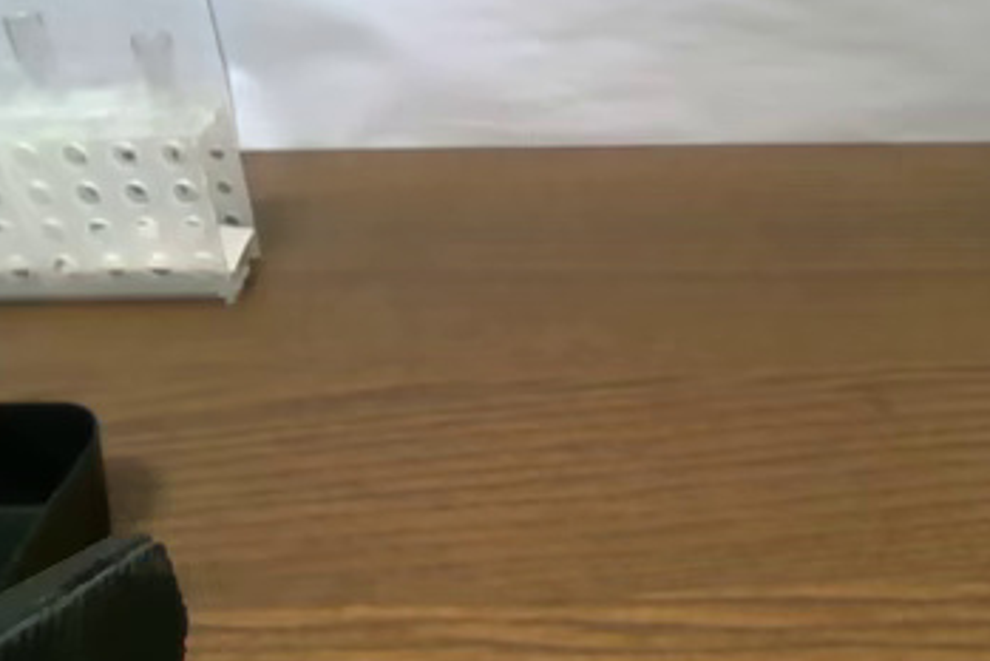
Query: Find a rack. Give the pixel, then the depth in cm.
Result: (29, 211), 42.6 centimetres
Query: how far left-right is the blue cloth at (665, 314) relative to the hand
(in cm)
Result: This photo doesn't show any blue cloth.
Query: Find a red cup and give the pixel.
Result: I don't see the red cup anywhere in the frame.
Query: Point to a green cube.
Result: I don't see a green cube.
